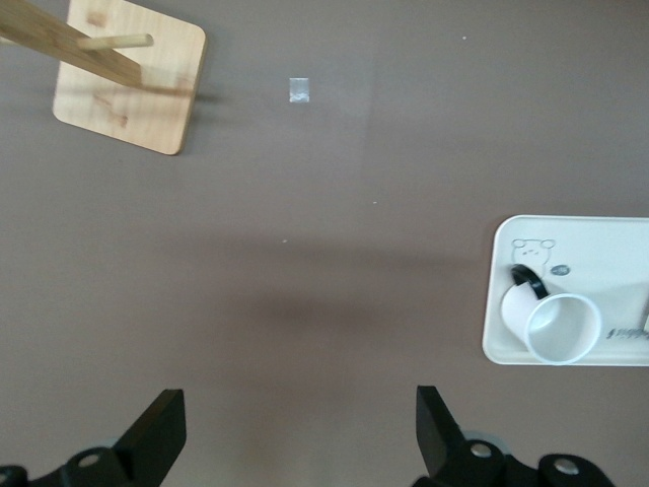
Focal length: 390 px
1. Give the 3D distance separating the spot at (494, 168) and the spot at (137, 446).
Around 515 millimeters, point to point.
2. distance camera the spot at (137, 446)
About 114 millimeters.
3. For this image, is the spot at (476, 465) less than 60 millimeters away from the camera?
No
4. Estimate depth: the spot at (37, 255).
It's about 528 millimeters away.
